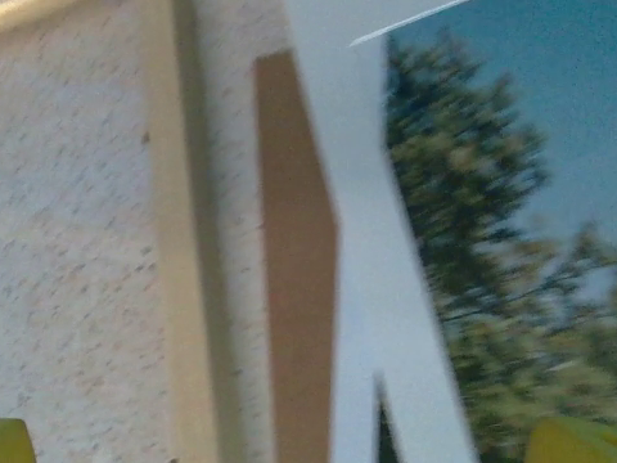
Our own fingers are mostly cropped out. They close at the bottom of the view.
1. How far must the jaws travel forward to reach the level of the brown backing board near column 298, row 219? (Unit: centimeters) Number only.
13.1
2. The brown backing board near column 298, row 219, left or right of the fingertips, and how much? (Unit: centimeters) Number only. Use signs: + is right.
+1.0
